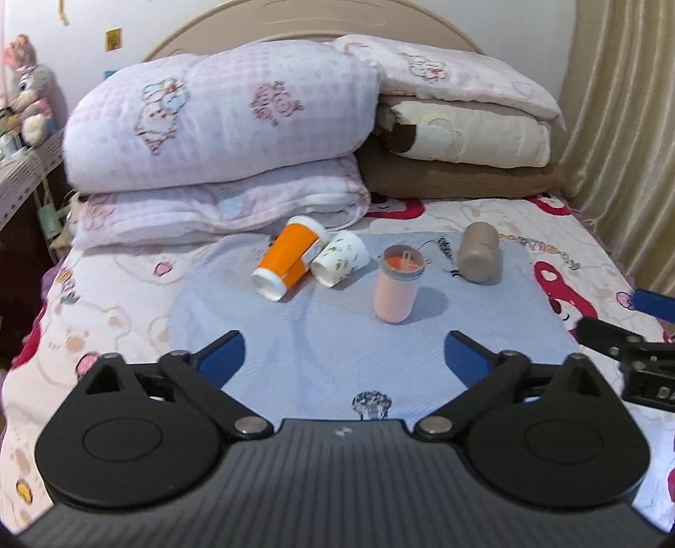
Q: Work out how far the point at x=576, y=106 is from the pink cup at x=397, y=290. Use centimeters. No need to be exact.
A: 128
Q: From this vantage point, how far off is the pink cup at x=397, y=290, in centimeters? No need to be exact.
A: 42
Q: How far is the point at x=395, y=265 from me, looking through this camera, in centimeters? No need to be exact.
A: 42
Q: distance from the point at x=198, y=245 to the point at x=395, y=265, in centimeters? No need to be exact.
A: 41
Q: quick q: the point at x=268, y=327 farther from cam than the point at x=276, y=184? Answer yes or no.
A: no
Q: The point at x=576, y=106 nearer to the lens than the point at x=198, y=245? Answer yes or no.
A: no
